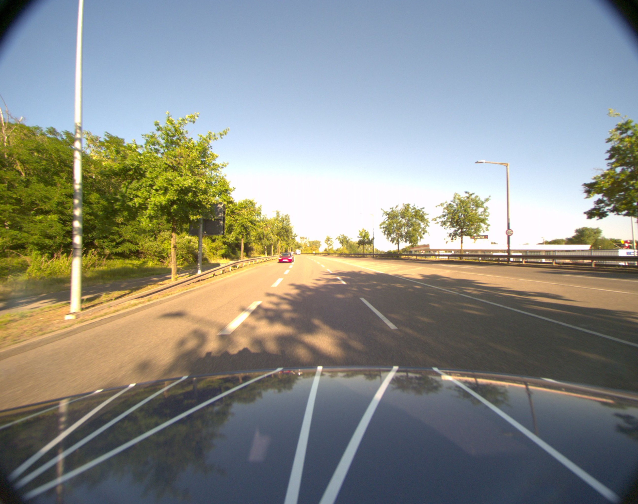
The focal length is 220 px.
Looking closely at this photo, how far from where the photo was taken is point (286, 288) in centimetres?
1059

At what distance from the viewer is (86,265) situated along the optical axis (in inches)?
572

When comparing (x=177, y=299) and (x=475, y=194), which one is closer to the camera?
(x=177, y=299)

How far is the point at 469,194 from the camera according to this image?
2216 cm

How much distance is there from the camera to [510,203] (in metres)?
18.6

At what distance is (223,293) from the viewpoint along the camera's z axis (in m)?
9.63

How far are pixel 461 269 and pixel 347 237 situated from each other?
4579 centimetres

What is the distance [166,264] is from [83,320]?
14824mm

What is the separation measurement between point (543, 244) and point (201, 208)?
5802cm

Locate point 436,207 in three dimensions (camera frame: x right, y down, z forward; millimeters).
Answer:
(12289, -5008, 23641)

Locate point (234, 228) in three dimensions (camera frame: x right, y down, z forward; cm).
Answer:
(-917, -273, 2399)

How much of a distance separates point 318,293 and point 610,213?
17.7 meters

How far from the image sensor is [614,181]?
11.9 m

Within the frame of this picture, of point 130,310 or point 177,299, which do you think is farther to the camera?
point 177,299

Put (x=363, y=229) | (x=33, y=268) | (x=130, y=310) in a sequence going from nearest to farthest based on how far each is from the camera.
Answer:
(x=130, y=310) → (x=33, y=268) → (x=363, y=229)

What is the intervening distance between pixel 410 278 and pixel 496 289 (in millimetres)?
3959

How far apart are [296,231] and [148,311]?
50659 millimetres

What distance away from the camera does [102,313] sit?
19.3 ft

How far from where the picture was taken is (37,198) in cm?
1190

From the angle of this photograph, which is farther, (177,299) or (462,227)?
(462,227)

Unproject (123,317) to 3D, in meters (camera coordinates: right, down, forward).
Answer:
(-5.11, 1.63, 5.83)

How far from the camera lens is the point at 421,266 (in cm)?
1941

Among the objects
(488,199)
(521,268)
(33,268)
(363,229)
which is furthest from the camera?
(363,229)
